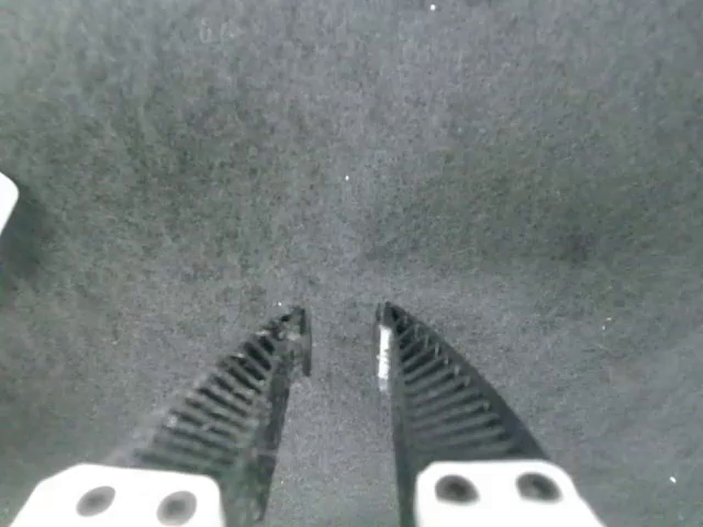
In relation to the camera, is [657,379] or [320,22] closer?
[320,22]

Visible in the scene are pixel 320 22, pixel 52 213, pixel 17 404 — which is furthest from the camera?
pixel 17 404

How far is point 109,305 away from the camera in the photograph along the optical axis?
0.485 feet

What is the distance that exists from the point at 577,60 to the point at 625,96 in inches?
0.57

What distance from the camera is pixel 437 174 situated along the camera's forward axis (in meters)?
0.124

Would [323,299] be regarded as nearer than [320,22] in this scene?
No

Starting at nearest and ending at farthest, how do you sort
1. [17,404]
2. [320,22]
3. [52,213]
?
[320,22] < [52,213] < [17,404]

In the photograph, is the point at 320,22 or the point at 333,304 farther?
the point at 333,304

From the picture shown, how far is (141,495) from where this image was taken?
0.076m

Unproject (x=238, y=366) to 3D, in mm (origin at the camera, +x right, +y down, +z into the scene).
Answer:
(-27, 23, 111)

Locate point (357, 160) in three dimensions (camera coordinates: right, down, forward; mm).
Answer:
(-1, -26, 124)

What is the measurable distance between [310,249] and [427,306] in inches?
1.49

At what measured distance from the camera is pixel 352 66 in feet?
0.372

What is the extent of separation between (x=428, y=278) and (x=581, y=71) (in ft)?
0.204

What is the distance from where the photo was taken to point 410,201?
128 millimetres

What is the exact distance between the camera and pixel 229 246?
0.137 meters

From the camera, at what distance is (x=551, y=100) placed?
0.377ft

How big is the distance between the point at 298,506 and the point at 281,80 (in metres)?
0.152

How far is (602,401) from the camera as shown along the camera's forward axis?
0.157 m

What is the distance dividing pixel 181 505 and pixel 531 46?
4.42 inches

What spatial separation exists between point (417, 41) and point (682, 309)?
0.340ft

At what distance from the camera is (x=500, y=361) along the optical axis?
0.151m

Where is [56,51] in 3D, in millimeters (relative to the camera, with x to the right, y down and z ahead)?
(-71, -49, 115)
